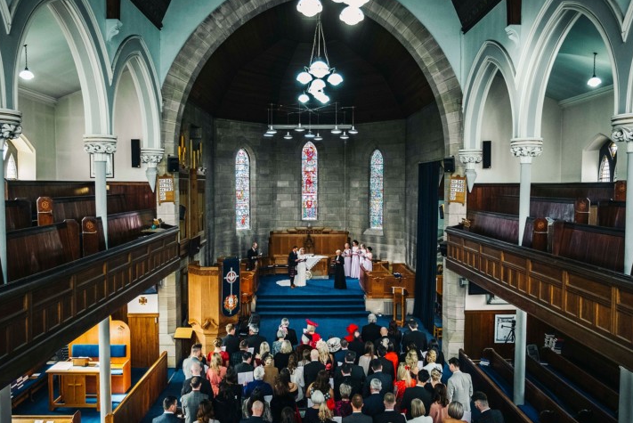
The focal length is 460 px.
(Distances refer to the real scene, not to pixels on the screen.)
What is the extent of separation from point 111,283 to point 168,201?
4.33 metres

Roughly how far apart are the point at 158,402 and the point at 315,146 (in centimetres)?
1315

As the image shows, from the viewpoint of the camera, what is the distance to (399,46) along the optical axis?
14.5 meters

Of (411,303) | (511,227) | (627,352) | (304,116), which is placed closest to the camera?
(627,352)

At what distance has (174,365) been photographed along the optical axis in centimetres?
1180

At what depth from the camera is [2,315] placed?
4723mm

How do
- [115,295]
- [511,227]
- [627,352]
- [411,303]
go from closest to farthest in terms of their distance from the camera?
[627,352], [115,295], [511,227], [411,303]

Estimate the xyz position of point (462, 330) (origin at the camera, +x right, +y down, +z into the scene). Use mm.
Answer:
(3774, 3082, 11891)

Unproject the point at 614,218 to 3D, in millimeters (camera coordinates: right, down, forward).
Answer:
(4825, 115, 7403)

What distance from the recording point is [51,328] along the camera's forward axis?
5723mm

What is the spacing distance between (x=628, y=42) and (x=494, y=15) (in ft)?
15.1

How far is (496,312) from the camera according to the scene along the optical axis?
473 inches

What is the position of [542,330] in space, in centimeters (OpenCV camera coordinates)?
(593, 312, 1203)

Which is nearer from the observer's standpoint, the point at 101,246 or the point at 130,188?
the point at 101,246

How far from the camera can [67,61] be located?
12.1 meters

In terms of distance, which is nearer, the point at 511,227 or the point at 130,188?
the point at 511,227

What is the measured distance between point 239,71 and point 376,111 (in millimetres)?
5703

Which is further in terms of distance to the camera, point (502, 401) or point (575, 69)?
point (575, 69)

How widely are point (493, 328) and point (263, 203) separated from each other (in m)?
11.2

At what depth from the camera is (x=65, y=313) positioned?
20.0 feet

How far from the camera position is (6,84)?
18.2ft

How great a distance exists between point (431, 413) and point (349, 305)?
29.6ft

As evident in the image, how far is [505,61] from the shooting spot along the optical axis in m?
9.70
